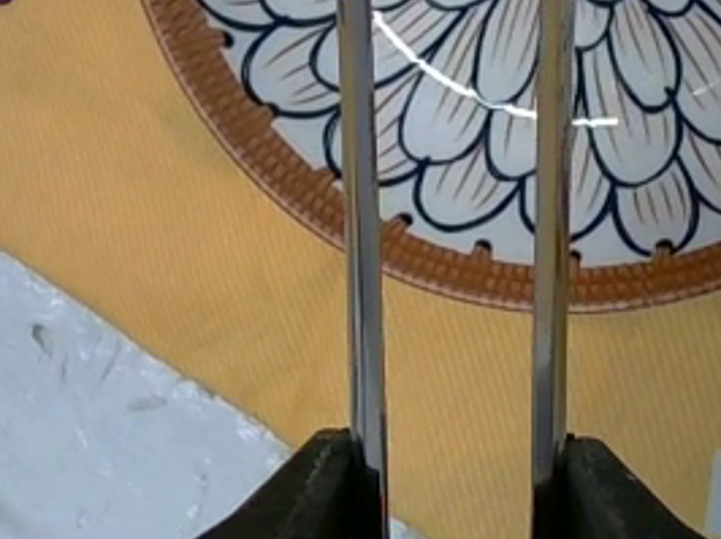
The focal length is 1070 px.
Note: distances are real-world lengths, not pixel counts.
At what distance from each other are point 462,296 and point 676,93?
6.8 centimetres

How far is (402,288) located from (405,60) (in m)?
0.061

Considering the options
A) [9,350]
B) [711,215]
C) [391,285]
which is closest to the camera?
[711,215]

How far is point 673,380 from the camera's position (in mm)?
267

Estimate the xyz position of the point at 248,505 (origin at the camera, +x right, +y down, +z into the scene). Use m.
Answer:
(-0.012, 0.025, 0.112)

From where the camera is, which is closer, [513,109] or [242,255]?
[513,109]

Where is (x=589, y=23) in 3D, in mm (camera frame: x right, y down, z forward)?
(54, -57, 247)

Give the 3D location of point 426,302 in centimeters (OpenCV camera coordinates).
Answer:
(1.8, 0.9, 28.8)

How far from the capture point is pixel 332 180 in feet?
0.856

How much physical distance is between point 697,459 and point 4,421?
22.2 centimetres

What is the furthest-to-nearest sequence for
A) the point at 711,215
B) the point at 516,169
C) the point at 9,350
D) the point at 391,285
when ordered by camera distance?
the point at 9,350
the point at 391,285
the point at 516,169
the point at 711,215

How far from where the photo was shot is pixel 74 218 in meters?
0.326

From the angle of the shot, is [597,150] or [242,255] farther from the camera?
[242,255]

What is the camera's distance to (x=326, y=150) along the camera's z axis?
10.37 inches

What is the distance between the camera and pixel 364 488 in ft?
0.386

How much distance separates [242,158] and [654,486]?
0.444ft

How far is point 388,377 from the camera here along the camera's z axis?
0.970 feet

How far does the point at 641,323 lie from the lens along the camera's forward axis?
10.50 inches

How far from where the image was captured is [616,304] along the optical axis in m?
0.233

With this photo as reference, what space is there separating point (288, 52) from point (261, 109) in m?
0.017

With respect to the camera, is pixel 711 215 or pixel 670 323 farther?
pixel 670 323

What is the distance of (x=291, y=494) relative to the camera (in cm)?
11.6

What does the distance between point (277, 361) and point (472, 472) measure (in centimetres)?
6.4
